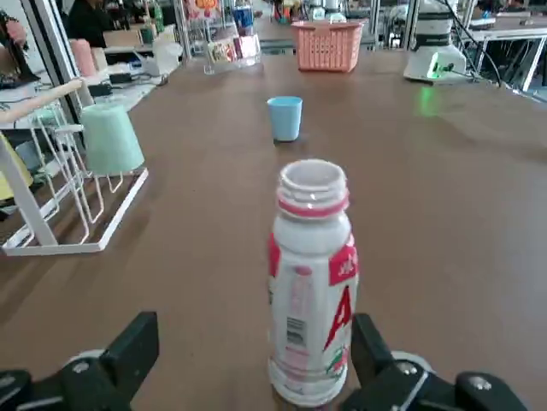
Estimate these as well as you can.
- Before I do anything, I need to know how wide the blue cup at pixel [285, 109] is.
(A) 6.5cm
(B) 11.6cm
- (A)
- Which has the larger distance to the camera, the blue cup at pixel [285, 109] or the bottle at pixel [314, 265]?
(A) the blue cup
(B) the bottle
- (A)
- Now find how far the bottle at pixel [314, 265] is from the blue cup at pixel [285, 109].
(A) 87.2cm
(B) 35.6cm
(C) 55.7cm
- (C)
